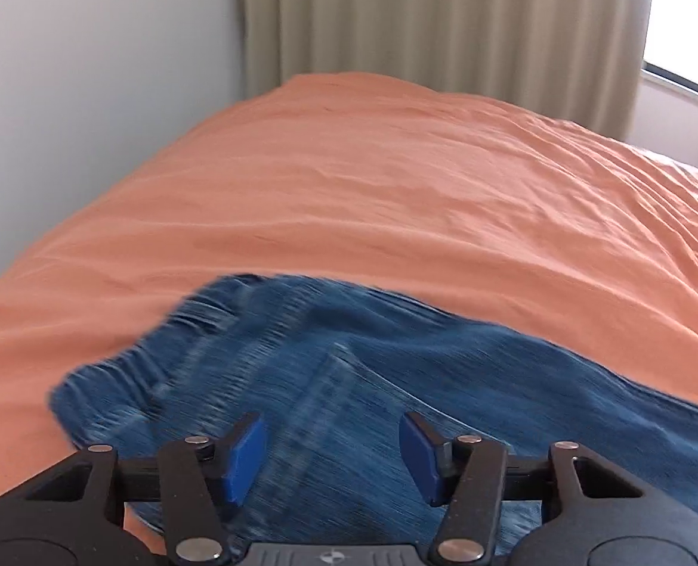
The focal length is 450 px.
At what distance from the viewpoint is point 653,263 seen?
0.402m

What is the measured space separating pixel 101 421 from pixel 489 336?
23.8 centimetres

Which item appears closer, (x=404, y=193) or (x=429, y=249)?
(x=429, y=249)

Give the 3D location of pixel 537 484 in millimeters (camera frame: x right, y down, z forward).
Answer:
(44, 46, 90)

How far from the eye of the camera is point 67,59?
2.413 ft

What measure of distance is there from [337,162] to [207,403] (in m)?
0.371

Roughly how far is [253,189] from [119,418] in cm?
30.9

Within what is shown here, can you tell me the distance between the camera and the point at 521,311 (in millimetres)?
335

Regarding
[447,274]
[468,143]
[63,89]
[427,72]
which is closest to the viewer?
[447,274]

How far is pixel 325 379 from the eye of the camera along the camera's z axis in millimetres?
231

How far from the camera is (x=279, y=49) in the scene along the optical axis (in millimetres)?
1406

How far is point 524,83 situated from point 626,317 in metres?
1.175

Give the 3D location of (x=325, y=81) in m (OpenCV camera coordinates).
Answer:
(-0.044, -0.406, 0.836)

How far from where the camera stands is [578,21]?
107.6 centimetres

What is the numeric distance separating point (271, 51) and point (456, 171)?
3.852 ft

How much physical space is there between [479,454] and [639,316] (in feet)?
1.096

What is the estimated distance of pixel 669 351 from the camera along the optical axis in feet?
1.018

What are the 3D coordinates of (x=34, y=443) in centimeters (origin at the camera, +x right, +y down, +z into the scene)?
(-18.5, 9.2, 20.4)

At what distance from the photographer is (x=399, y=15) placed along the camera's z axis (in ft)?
4.096

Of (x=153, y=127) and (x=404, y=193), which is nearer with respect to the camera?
(x=404, y=193)

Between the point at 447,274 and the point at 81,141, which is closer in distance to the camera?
the point at 447,274

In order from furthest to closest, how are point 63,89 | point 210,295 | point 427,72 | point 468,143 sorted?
point 427,72 > point 63,89 > point 468,143 > point 210,295

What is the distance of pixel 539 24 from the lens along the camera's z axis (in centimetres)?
113.1
